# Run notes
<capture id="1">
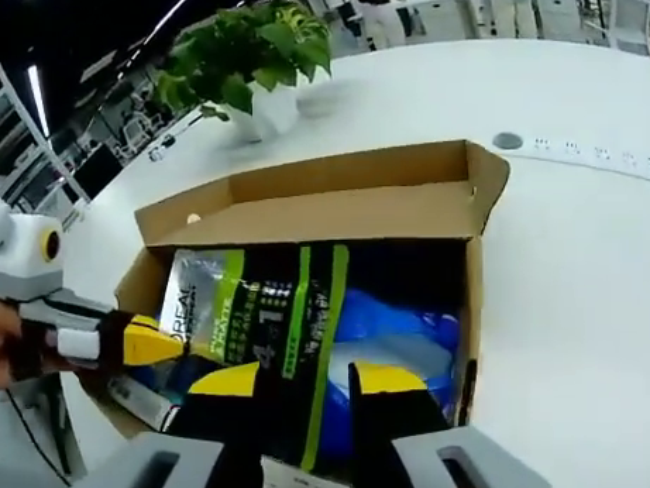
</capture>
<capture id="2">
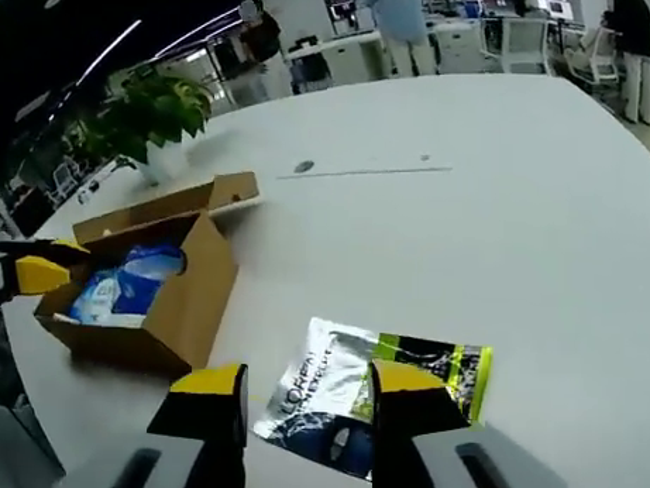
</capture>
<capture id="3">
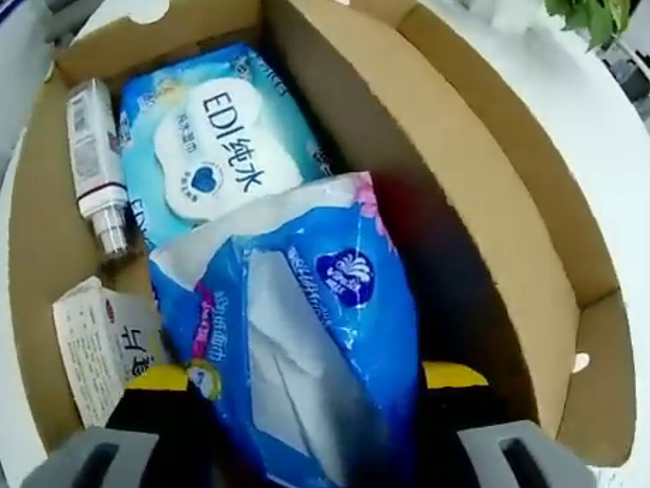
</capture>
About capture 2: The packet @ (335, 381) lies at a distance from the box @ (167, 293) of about 0.16m.
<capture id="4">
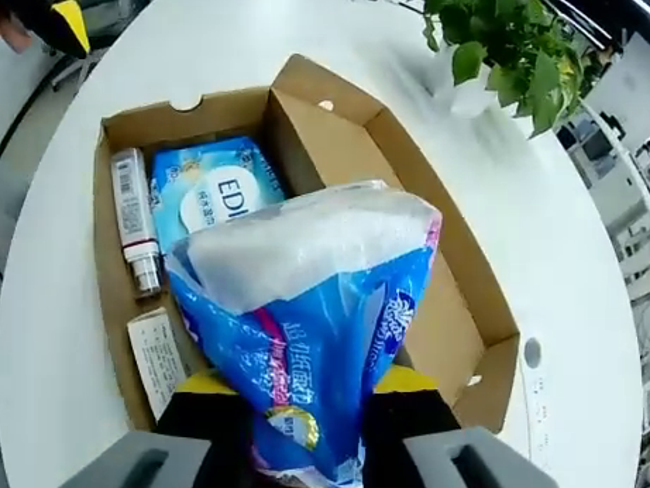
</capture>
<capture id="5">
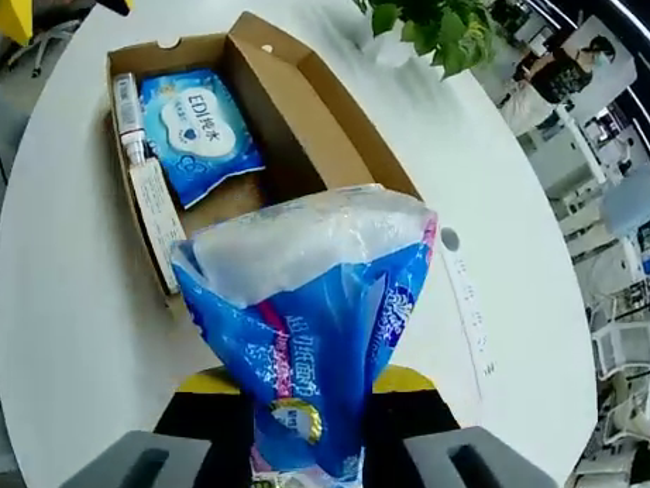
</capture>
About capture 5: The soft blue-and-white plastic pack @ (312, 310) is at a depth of 0.08m.
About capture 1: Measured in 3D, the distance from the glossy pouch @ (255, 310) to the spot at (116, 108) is 6.49m.
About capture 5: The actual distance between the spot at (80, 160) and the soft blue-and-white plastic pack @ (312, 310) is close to 0.34m.
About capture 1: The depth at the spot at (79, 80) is 3.63m.
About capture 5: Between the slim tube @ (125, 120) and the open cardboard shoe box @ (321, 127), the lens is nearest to the slim tube.
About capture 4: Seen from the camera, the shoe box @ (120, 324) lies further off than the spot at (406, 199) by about 0.04m.
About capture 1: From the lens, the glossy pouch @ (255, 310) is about 0.16m away.
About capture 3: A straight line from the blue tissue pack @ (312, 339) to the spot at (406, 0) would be 0.28m long.
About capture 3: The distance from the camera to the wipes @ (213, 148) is 0.15m.
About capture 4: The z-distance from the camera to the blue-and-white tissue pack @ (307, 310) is 0.08m.
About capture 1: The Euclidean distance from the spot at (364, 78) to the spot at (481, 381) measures 0.68m.
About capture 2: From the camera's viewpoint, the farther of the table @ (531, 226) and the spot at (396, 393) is the table @ (531, 226).
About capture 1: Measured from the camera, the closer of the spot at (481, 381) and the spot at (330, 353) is the spot at (330, 353).
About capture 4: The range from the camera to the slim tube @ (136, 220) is 0.19m.
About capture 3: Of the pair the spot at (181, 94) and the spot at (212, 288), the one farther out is the spot at (181, 94).
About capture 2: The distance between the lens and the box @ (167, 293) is 0.23m.
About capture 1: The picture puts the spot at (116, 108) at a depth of 4.39m.
